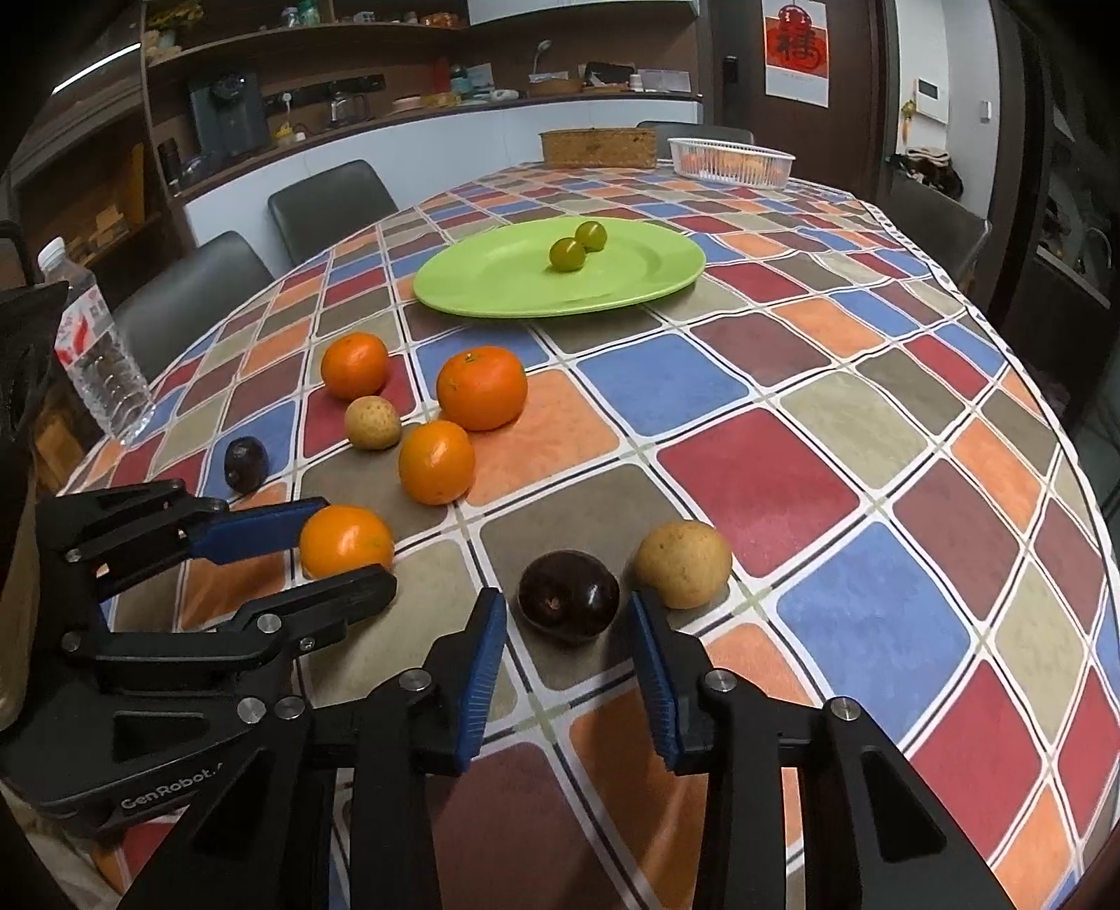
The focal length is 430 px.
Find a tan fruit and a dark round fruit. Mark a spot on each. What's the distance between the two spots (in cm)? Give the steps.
Tan fruit: pixel (683, 564), depth ~ 11.4 cm
Dark round fruit: pixel (569, 596), depth ~ 11.0 cm
Difference in the image plane ~ 3.2 cm
Depth difference = 11.4 - 11.0 = 0.4 cm
Total distance = sqrt(difference in the image plane**2 + depth difference**2) = sqrt(3.2**2 + 0.4**2) = 3.2 cm
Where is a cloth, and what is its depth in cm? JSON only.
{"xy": [841, 421], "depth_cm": 17.8}
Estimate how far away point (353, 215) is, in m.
0.89
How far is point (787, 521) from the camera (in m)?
0.14
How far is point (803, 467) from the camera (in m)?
0.16
